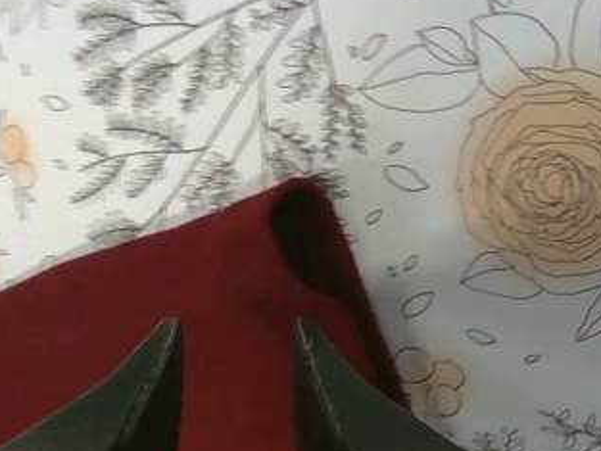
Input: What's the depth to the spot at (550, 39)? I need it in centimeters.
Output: about 14.4 centimeters
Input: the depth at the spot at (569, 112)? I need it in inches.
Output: about 5.7 inches
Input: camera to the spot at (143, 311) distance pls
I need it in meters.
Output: about 0.206 meters
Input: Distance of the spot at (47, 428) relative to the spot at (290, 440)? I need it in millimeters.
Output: about 110 millimeters
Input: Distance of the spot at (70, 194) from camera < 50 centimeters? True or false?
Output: true
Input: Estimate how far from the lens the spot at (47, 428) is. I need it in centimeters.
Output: about 9.0 centimeters
